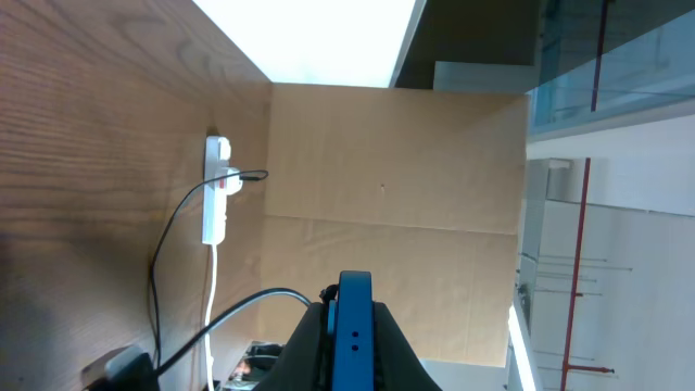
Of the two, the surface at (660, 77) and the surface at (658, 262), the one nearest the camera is the surface at (660, 77).
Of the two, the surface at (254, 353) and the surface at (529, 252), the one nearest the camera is the surface at (254, 353).
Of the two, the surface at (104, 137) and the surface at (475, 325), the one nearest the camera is the surface at (104, 137).
